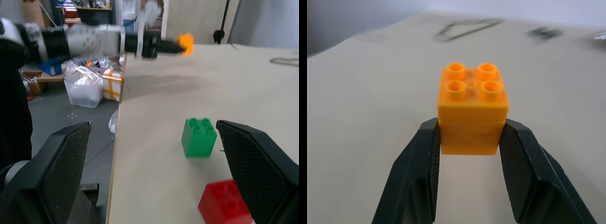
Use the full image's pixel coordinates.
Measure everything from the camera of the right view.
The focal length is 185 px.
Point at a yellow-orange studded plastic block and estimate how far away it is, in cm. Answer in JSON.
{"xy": [472, 109], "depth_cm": 8.1}
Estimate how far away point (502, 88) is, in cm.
8.8
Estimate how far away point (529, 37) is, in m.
0.439
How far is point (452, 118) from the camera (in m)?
0.085
